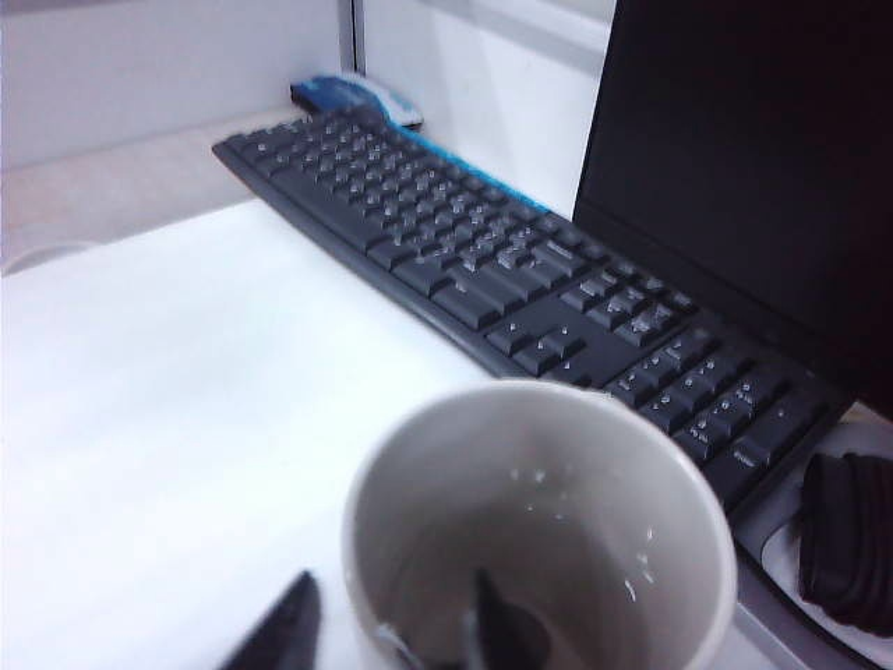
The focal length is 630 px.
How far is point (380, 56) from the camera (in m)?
0.691
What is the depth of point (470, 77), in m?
0.584
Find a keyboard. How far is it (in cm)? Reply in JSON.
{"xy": [544, 303], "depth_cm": 34.6}
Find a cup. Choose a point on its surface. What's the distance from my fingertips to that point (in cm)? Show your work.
Where the fingertips would meet: at (395, 580), depth ≈ 9.6 cm
Cup: at (540, 485), depth ≈ 18.0 cm
Ahead = object depth − fingertip depth = 18.0 − 9.6 = 8.4 cm
Right of the fingertips ≈ 3.3 cm
Down from the fingertips ≈ 0.6 cm
Straight-line distance = √(ahead² + right² + down²) = √(8.4² + 3.3² + 0.6²) = 9.0 cm
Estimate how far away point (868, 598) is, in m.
0.231
